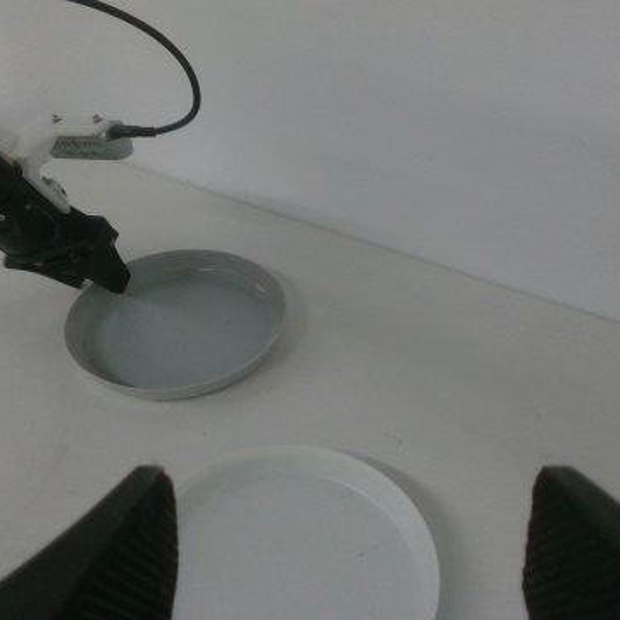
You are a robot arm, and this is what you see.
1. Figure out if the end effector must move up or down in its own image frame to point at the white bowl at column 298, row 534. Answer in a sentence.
To aim directly at the white bowl at column 298, row 534, the end effector must shift, in its own camera frame, down.
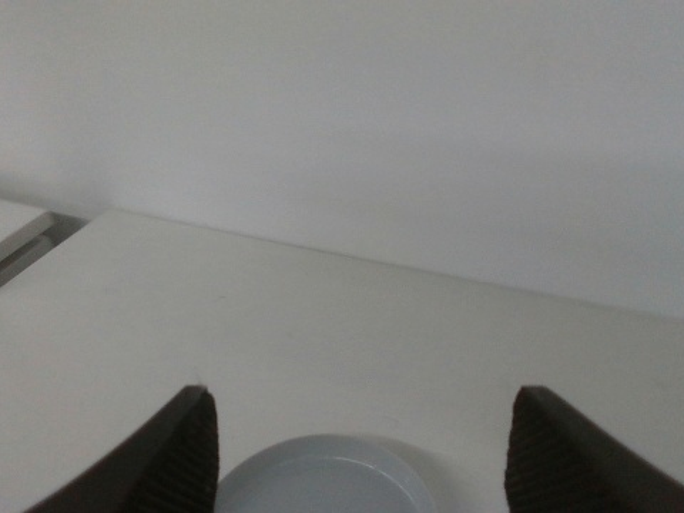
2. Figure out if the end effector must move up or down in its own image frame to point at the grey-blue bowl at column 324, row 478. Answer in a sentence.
To aim directly at the grey-blue bowl at column 324, row 478, the end effector must shift, in its own camera frame, down.
